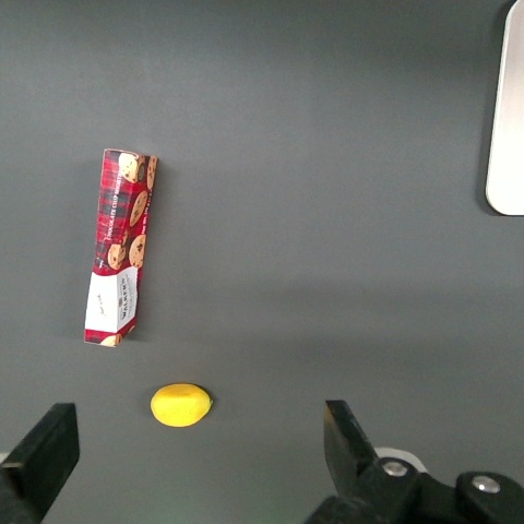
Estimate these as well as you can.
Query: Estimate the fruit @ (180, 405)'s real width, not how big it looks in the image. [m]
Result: 0.057
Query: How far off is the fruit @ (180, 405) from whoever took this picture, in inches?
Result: 21.9
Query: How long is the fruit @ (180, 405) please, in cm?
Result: 8.3
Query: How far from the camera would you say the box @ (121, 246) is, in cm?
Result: 48.4
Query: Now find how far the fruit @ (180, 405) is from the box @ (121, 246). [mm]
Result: 227
